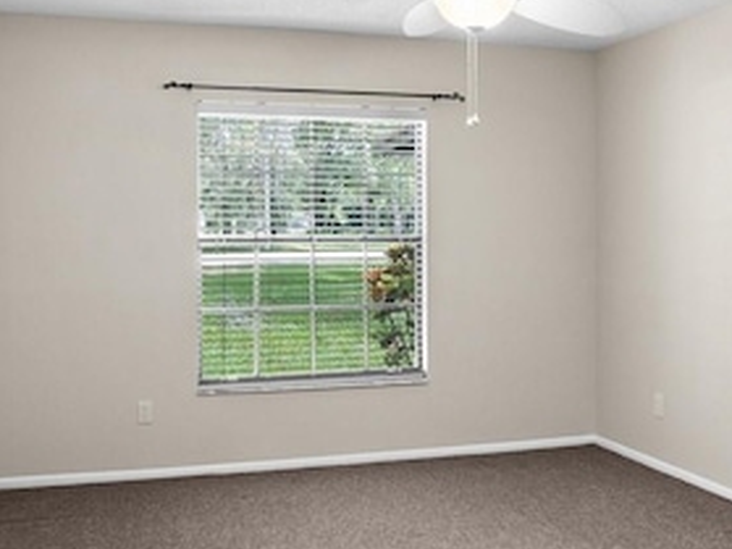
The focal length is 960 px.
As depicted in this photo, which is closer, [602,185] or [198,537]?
[198,537]

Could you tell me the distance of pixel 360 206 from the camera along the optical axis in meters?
5.35

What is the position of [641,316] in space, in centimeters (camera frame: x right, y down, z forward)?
(153, 23, 533)

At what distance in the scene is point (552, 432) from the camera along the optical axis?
18.7 feet

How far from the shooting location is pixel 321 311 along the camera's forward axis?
533 centimetres

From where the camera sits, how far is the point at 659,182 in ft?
16.8

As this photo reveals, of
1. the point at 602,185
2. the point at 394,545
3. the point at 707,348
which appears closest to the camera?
the point at 394,545

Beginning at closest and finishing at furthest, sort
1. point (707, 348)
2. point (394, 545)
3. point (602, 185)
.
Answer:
1. point (394, 545)
2. point (707, 348)
3. point (602, 185)

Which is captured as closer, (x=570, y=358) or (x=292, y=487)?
(x=292, y=487)

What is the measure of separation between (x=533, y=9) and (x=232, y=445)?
9.71ft

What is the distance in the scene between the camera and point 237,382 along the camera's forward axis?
5.18 m

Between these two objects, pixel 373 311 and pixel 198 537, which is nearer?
pixel 198 537

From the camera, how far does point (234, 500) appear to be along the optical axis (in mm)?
4628

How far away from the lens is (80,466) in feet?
16.2

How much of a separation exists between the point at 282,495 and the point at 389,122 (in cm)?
210

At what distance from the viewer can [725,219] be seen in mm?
4610

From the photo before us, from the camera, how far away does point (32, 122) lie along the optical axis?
479cm

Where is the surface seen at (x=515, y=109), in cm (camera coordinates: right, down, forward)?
(87, -96, 553)

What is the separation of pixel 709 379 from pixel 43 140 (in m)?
3.53

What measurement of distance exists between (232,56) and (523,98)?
5.59ft

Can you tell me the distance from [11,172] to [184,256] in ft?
3.12

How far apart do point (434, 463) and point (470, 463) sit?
0.20 m

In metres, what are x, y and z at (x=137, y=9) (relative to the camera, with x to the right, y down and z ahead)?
(-1.11, -1.29, 4.62)
